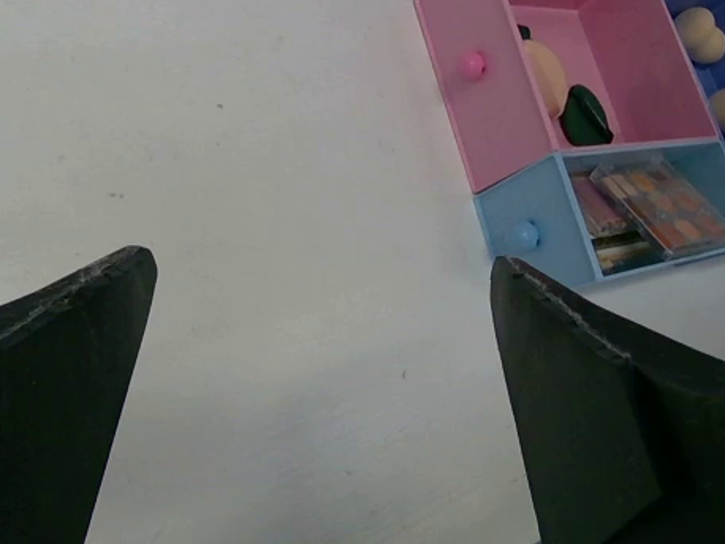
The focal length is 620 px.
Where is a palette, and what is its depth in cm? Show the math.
Location: (648, 190)
Opposite edges: (622, 164), (707, 249)
Size in the image = sqrt((707 - 622)^2 + (249 - 164)^2) = 120 px
True size: about 7.1 cm
Distance = focal length * true size / size in the image = 620 * 7.1 / 120 = 36.7 cm
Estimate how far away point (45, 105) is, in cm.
30.0
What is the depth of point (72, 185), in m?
0.29
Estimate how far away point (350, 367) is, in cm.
32.6
